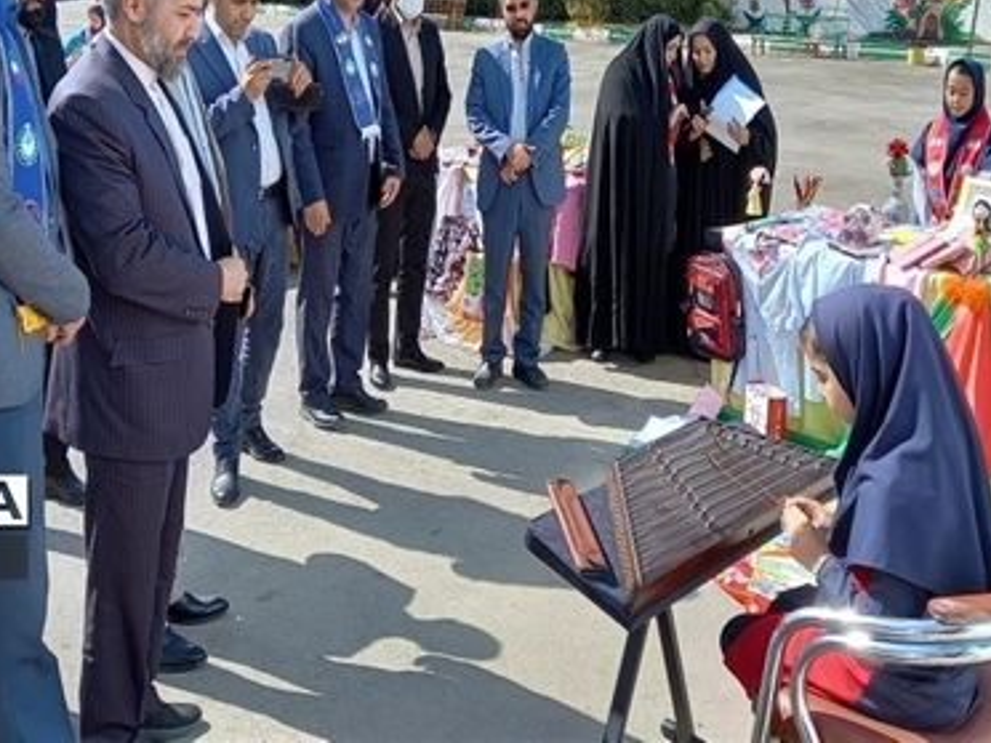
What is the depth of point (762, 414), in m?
4.264
